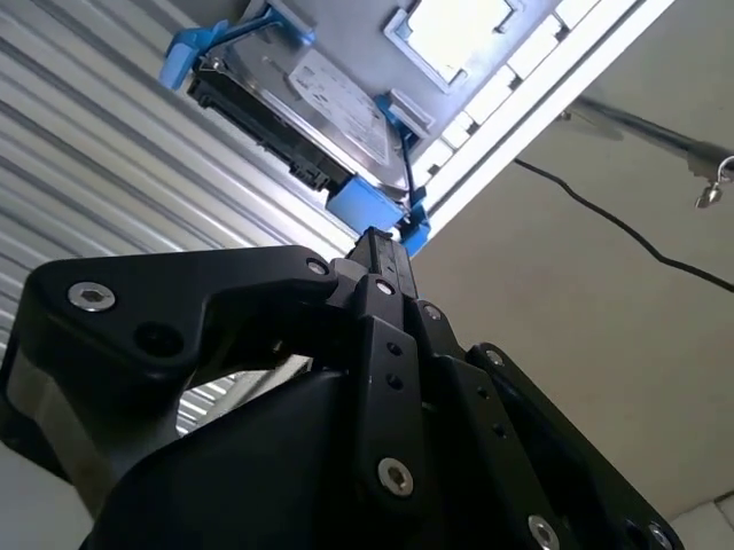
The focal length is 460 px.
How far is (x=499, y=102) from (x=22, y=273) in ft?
1.34

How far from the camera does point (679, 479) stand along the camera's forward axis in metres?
1.89

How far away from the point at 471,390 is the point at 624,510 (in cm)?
3.4

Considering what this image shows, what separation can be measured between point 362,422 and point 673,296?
5.182 ft

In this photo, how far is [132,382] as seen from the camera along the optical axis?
6.5cm

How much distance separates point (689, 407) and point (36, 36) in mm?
2032

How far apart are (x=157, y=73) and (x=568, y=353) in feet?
4.86

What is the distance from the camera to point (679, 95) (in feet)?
3.48

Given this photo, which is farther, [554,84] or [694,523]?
[694,523]

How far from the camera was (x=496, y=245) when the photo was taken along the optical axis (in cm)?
126.3

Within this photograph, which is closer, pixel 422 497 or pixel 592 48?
pixel 422 497

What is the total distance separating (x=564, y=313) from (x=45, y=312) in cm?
148.1

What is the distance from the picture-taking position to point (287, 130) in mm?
169

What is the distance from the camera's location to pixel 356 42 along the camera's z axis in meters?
0.28

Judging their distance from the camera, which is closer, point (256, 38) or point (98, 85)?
point (256, 38)

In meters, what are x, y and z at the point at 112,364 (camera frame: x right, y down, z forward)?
(-0.036, 0.013, 0.064)

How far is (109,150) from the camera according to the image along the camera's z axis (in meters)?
0.33

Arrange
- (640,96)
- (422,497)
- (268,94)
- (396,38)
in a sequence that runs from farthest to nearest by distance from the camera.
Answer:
(640,96), (396,38), (268,94), (422,497)

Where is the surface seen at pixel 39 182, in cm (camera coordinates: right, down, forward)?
(-24.5, -6.8, 33.9)

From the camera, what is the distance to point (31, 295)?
0.219 ft

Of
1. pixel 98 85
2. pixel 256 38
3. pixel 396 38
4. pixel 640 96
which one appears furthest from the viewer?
pixel 640 96

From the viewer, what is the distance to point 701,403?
1616mm

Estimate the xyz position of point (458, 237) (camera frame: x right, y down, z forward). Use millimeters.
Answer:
(256, -96, 1253)
